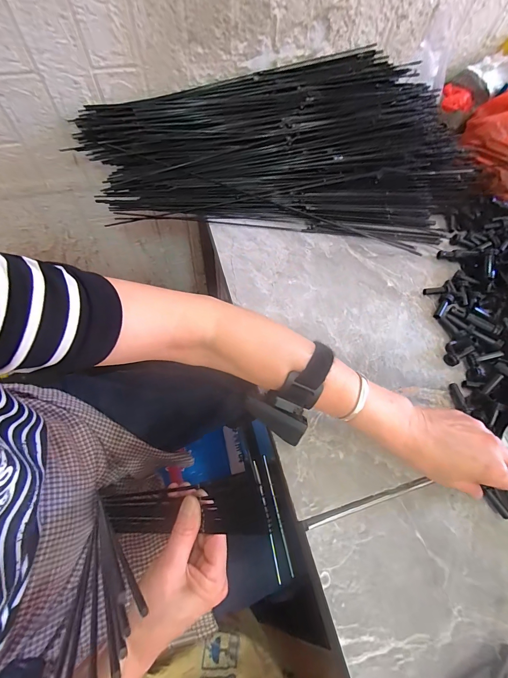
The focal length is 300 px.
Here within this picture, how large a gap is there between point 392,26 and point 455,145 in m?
0.242

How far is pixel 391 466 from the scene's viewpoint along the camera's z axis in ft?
1.130

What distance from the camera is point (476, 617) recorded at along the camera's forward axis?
28.9cm

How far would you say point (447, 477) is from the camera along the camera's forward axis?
288 millimetres

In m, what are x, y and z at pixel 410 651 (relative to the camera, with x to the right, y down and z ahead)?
(0.143, 0.286, 0.274)

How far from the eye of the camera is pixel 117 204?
46.7cm

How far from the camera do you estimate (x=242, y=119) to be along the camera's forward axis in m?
0.499

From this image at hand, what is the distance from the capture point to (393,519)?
1.051 feet

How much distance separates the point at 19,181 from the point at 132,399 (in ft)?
1.578

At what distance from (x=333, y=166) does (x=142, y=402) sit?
49.8 centimetres

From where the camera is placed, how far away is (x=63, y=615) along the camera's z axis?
0.351m

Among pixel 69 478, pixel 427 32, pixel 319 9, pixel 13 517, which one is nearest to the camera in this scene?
pixel 13 517

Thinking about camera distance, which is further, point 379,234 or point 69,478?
point 379,234

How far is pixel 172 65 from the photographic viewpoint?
49.3 cm

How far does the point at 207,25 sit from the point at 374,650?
808mm

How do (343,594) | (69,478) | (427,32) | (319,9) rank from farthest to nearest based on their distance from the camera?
(427,32), (319,9), (69,478), (343,594)

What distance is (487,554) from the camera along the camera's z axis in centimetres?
31.3

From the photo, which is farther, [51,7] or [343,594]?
[51,7]

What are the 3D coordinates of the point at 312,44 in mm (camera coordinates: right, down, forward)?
(100, -502, 511)

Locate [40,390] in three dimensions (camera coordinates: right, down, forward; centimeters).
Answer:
(-31.4, 7.5, 44.1)

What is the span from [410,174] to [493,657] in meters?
0.606

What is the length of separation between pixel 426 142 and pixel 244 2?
13.71 inches

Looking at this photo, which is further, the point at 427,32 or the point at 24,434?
the point at 427,32
